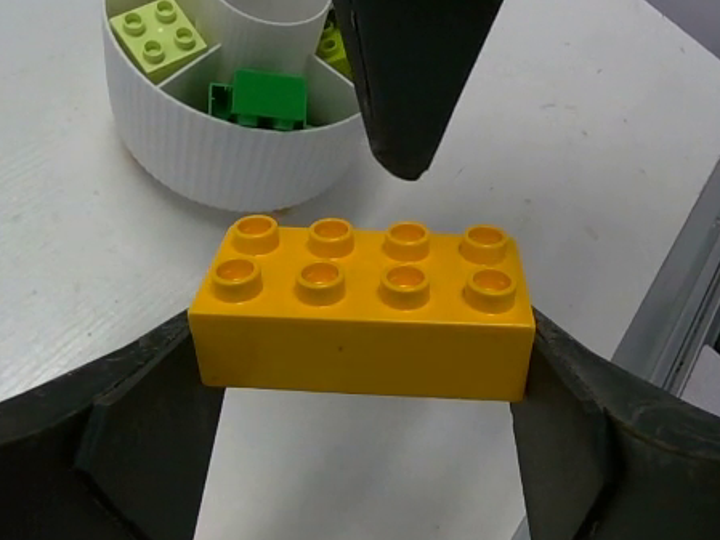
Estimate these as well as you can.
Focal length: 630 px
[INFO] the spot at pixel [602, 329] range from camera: 41.0 cm.
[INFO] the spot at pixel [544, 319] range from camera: 12.7 cm.
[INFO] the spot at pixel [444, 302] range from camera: 11.8 cm.
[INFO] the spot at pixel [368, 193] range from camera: 40.4 cm.
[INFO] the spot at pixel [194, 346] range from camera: 12.2 cm.
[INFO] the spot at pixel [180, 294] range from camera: 33.8 cm.
